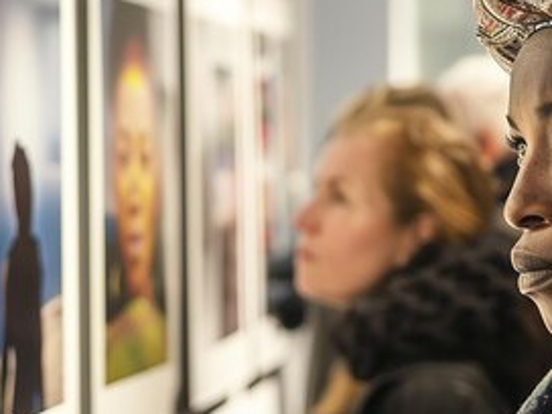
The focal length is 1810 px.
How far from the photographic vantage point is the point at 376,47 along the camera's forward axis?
7928mm

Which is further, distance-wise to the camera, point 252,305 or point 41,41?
point 252,305

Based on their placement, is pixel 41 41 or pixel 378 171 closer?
pixel 41 41

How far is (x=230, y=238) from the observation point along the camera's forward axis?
458 cm

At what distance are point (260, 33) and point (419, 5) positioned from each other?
3416 millimetres

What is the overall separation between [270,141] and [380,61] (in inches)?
110

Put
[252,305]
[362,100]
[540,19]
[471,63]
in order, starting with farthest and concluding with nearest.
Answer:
[471,63], [252,305], [362,100], [540,19]

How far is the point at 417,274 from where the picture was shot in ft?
11.6

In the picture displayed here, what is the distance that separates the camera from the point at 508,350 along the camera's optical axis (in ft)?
11.0

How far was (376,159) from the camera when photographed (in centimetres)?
387

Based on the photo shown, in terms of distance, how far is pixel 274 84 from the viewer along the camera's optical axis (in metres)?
5.30

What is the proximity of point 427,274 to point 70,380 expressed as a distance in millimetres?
773

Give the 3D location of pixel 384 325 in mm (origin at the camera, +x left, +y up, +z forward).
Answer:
(-203, -222, 3375)

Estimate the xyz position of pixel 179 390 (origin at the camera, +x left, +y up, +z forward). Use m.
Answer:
(0.21, -0.41, 4.01)

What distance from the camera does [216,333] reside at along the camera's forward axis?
4.40 m

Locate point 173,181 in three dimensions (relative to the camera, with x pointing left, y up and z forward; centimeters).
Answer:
(22, 6, 396)

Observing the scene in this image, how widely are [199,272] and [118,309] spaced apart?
0.77 m

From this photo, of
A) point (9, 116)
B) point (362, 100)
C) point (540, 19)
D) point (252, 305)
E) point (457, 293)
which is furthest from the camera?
point (252, 305)

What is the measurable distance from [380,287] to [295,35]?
209 cm

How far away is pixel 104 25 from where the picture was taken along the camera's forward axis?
334 centimetres

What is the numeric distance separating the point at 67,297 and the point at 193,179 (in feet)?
3.37

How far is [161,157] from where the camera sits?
3829 millimetres
